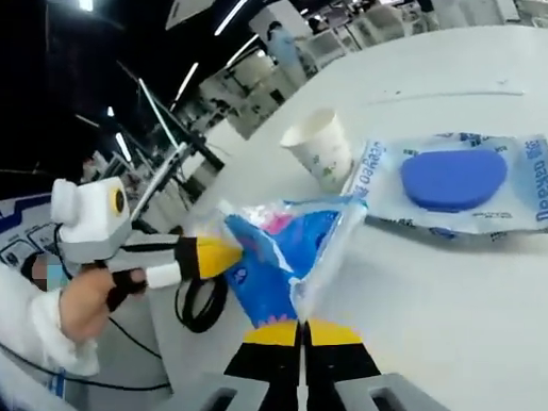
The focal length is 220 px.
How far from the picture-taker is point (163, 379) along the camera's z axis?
254mm

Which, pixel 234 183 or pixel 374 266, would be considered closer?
pixel 374 266

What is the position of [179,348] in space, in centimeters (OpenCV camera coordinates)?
(-14.7, 20.7, 26.3)

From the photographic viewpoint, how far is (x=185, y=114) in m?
4.61

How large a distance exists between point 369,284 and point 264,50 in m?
5.15

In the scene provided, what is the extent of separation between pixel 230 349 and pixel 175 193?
5.883ft

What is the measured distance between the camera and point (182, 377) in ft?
0.72

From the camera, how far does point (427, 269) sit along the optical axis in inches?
5.25

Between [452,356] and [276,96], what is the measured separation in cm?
475.0

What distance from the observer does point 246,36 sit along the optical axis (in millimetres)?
3825

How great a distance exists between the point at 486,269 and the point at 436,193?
0.08 metres

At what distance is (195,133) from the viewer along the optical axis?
0.74 metres

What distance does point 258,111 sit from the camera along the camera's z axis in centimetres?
436.0

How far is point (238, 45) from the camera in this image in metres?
3.95

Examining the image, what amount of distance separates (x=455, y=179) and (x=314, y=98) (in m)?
0.55

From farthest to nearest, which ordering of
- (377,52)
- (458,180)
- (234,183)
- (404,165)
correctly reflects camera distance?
(377,52), (234,183), (404,165), (458,180)

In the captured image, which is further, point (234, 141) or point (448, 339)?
point (234, 141)

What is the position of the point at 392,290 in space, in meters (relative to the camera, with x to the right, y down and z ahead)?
(0.088, 0.063, 0.144)

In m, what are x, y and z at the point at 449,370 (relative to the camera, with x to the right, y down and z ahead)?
(0.104, 0.099, 0.076)

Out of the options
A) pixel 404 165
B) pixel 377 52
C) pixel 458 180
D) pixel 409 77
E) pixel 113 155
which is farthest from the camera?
pixel 113 155

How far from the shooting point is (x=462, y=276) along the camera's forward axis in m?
0.11

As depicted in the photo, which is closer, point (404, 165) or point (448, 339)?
point (448, 339)

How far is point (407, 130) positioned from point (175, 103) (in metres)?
5.36
